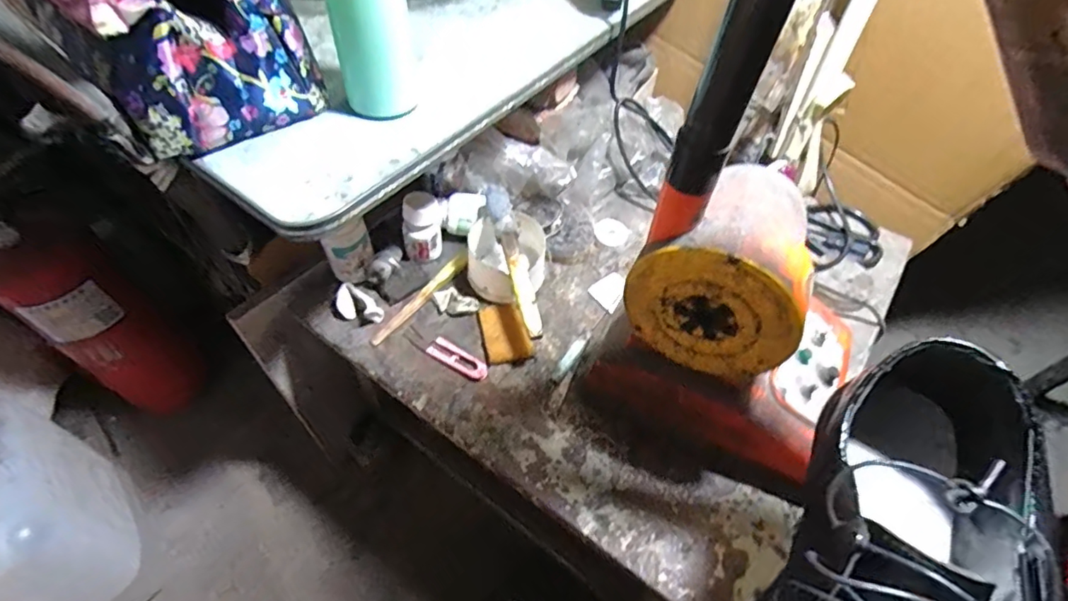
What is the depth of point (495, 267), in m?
0.572
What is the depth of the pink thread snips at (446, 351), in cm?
55.8
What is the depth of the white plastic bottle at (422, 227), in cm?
61.2
